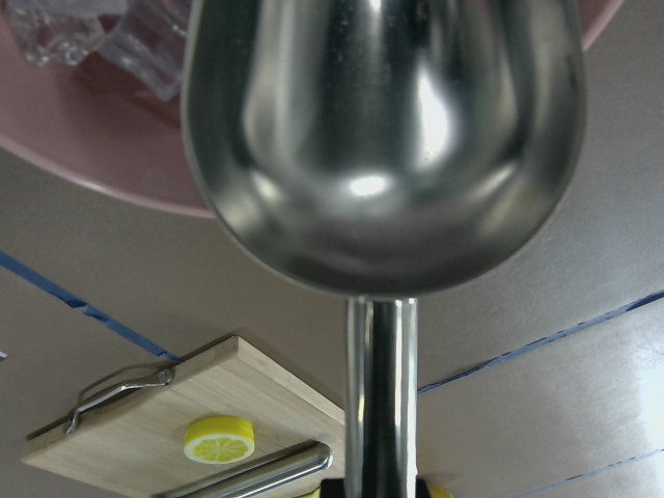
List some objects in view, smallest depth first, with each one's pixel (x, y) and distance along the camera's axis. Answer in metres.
- silver metal utensil: [376, 154], 0.116 m
- pink bowl: [91, 125], 0.156 m
- yellow lemon half: [218, 439], 0.398 m
- wooden cutting board: [131, 445], 0.417 m

